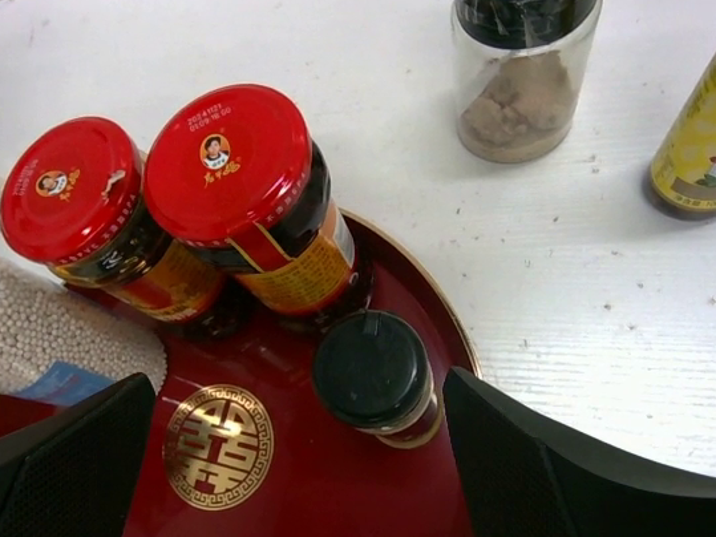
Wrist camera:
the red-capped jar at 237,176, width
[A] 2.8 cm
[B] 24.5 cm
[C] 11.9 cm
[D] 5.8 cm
D

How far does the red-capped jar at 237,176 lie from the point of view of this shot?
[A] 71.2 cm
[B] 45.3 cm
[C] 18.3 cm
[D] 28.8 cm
C

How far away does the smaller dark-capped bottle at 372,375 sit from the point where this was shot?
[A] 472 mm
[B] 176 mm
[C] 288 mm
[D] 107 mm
B

